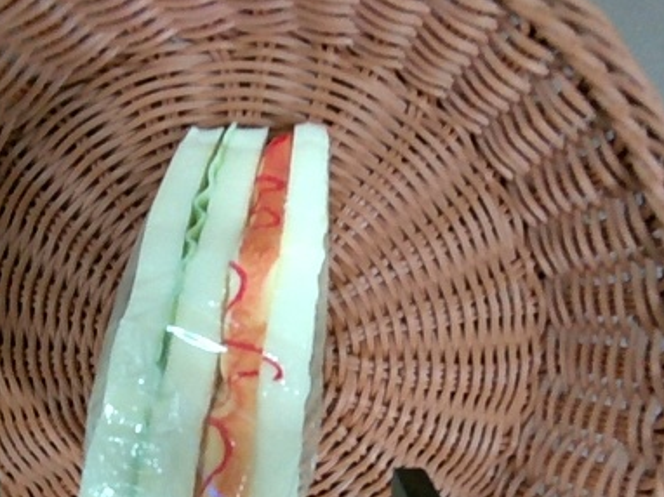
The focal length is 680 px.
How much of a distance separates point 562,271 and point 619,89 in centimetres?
6.5

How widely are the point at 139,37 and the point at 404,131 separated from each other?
0.093 m

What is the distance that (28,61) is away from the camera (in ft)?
0.695

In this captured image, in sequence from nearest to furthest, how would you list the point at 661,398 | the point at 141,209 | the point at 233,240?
1. the point at 233,240
2. the point at 661,398
3. the point at 141,209

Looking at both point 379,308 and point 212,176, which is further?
point 379,308

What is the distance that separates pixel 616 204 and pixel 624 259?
0.018 metres

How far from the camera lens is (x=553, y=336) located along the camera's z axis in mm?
247

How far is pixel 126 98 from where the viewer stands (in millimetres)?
229

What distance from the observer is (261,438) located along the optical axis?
0.149m

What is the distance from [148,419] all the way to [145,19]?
133 mm

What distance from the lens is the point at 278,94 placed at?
23.1cm

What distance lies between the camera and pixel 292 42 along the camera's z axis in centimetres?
22.9

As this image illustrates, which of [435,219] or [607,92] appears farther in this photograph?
[435,219]

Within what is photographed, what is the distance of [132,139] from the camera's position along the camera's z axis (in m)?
0.231

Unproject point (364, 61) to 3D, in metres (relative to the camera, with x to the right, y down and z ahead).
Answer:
(0.010, -0.062, 0.232)

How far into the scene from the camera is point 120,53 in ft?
0.737

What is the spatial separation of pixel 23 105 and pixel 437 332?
0.163 metres

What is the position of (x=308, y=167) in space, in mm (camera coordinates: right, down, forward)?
(-8, -24, 205)

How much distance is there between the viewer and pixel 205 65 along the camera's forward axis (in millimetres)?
228

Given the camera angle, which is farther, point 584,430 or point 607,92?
point 584,430

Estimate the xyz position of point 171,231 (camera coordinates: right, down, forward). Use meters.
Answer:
(-0.045, -0.005, 0.187)

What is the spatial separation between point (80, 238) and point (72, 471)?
91 mm

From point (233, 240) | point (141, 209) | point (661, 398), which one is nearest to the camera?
point (233, 240)
